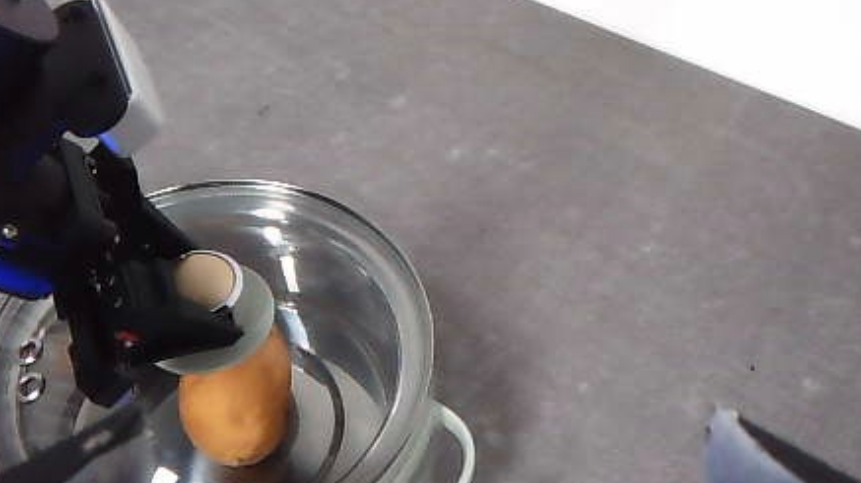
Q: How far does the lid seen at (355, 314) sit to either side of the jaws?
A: Approximately 45 millimeters to the left.
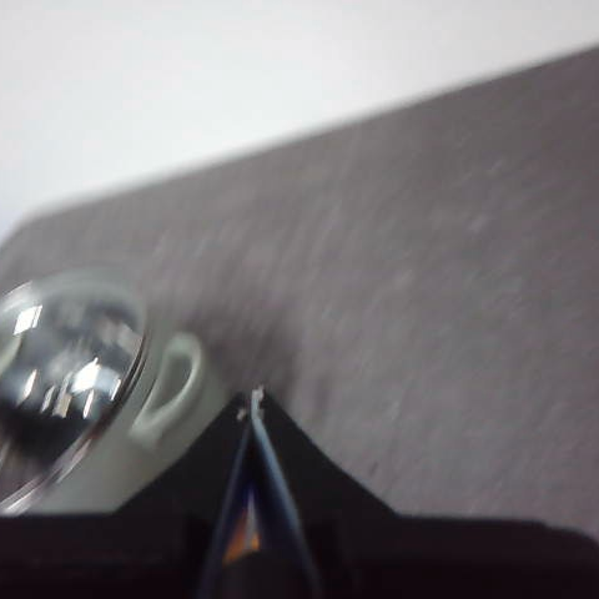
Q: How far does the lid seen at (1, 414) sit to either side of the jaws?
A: Approximately 216 millimeters to the left.
